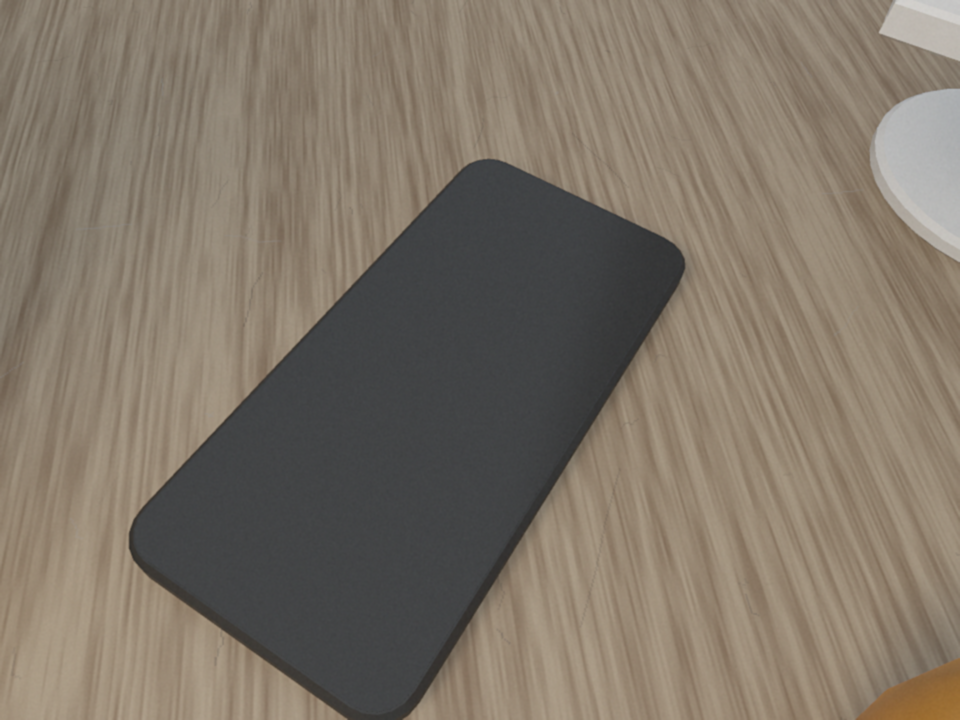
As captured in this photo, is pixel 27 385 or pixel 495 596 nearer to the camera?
pixel 495 596

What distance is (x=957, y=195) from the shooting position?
0.262 meters

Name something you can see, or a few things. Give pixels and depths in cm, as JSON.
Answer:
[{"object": "phone", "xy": [410, 439], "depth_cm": 19.8}]

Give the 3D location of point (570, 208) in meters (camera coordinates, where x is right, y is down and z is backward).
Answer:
(0.028, -0.047, -0.246)

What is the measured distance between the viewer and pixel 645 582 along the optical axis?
190 mm

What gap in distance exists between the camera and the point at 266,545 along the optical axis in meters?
0.180

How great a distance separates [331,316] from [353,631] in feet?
0.279

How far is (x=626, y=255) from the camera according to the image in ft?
0.776

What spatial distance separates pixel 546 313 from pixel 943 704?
0.425 ft

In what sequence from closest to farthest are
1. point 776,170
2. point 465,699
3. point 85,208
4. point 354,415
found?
point 465,699 < point 354,415 < point 85,208 < point 776,170

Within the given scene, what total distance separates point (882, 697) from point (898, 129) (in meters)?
0.208

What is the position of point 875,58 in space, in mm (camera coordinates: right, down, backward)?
(157, -120, -315)

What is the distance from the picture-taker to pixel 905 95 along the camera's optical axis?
0.303 metres

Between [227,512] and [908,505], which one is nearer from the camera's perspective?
[227,512]

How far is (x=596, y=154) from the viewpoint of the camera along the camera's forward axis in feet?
0.895

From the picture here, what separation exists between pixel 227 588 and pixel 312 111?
170 mm

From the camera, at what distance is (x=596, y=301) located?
8.90 inches

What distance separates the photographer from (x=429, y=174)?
0.859 feet
